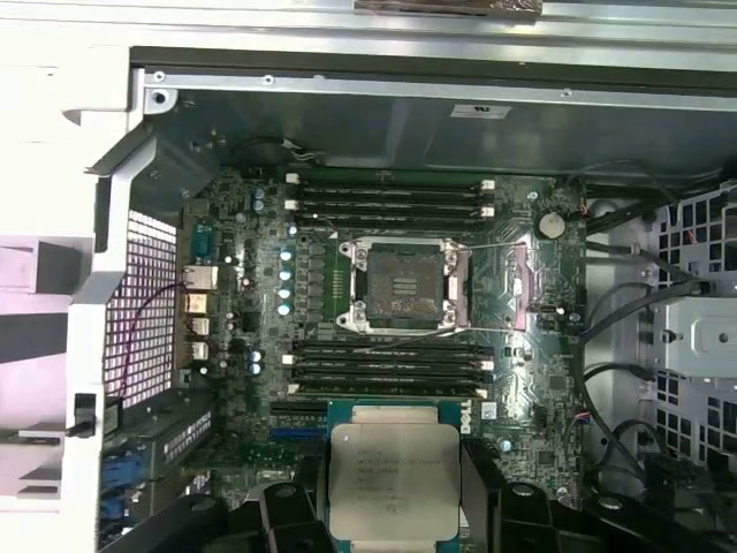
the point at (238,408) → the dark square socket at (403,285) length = 16 centimetres.
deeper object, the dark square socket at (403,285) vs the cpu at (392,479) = The dark square socket.
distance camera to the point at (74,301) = 20 centimetres.
